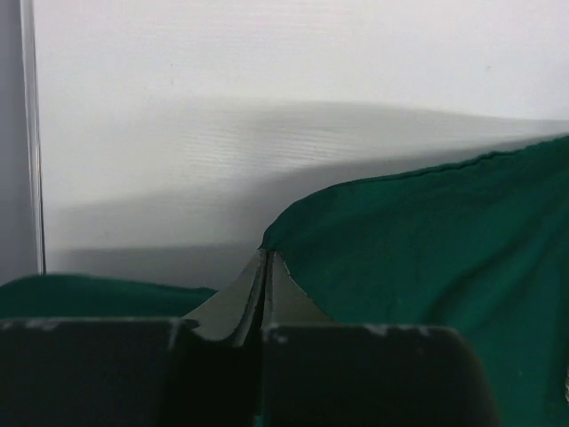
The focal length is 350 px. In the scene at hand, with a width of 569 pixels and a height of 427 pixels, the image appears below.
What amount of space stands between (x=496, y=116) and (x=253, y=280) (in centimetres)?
23.6

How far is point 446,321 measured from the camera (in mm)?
258

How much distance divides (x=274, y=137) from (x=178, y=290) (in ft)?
0.415

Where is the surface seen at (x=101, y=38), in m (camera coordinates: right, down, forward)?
(-0.117, -0.116, 0.224)

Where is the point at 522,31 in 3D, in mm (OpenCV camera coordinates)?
(168, -131, 243)

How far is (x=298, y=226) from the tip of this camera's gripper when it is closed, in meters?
0.095

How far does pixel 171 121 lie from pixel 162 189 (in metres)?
0.046

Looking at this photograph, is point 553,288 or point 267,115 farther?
point 553,288

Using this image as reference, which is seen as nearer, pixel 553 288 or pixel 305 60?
pixel 305 60

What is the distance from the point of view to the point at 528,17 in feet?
0.794

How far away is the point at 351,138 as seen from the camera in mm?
244

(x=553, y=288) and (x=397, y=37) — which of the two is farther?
(x=553, y=288)

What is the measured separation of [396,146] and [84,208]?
222 millimetres

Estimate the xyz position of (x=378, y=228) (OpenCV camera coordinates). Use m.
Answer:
(0.068, 0.008, 0.250)

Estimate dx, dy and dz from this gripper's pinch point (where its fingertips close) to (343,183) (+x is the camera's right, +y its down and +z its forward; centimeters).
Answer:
(4.8, -4.1, 9.8)

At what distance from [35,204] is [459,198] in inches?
11.68

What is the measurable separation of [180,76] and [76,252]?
0.463 ft

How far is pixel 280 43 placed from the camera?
9.11 inches

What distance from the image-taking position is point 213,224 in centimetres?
24.7

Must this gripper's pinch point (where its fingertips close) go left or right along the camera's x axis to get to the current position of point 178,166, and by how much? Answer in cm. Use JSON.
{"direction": "left", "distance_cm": 6.7}

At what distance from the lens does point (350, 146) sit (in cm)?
24.5

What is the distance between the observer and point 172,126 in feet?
0.771

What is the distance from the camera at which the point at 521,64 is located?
9.67 inches

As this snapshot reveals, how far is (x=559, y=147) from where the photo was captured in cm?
25.2

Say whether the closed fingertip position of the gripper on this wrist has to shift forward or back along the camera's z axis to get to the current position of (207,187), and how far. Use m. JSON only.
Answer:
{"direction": "forward", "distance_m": 0.094}
